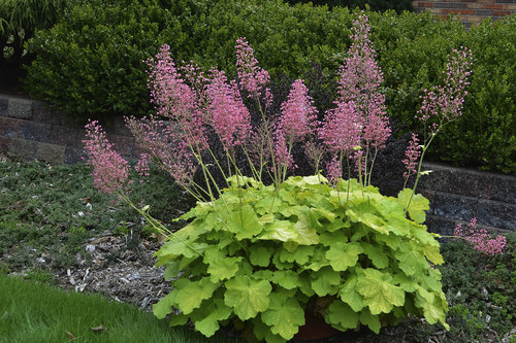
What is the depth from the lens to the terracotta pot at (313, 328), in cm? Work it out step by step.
Edges: (297, 332), (338, 332)
Actual span parallel to the image plane ≈ 20.6 cm
Span in the image = 338 − 297 = 41 px
Focal length ≈ 570 px
Depth = focal length × actual span / span in the image = 570 × 20.6 / 41 = 286.4 cm
